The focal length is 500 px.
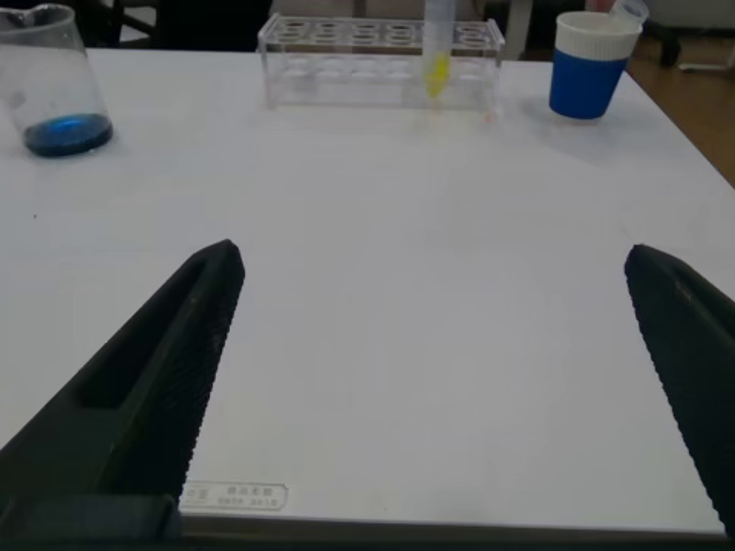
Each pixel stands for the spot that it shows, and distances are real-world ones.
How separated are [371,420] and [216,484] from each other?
0.257 ft

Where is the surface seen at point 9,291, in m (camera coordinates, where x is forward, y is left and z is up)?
(0.329, 0.228, -0.010)

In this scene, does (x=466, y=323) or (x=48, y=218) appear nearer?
(x=466, y=323)

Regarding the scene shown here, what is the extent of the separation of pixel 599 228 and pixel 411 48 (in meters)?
0.285

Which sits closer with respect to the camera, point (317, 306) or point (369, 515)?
point (369, 515)

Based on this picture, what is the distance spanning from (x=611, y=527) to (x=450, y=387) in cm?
9.8

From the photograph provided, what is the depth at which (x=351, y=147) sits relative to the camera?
1.534 feet

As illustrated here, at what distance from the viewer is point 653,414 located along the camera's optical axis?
0.827ft

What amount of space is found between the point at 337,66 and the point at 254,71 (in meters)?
0.141

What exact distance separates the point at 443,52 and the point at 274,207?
0.795ft

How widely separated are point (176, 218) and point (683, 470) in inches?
14.34

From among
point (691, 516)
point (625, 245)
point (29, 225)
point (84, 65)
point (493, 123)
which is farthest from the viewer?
point (493, 123)

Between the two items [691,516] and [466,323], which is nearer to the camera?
[691,516]

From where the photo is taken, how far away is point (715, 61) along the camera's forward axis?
2.735 m

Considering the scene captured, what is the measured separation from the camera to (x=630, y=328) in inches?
11.65

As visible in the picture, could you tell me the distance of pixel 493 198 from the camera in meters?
0.402

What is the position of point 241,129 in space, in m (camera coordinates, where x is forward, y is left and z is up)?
(0.496, 0.123, 0.143)

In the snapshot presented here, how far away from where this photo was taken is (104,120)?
46.7 cm

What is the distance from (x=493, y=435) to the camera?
0.246 meters

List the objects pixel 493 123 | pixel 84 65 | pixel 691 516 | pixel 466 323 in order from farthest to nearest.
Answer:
pixel 493 123, pixel 84 65, pixel 466 323, pixel 691 516

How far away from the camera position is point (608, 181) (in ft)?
1.371

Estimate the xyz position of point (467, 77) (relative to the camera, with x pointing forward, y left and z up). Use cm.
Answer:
(51.3, -10.5, 20.6)

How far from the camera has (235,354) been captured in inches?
11.34
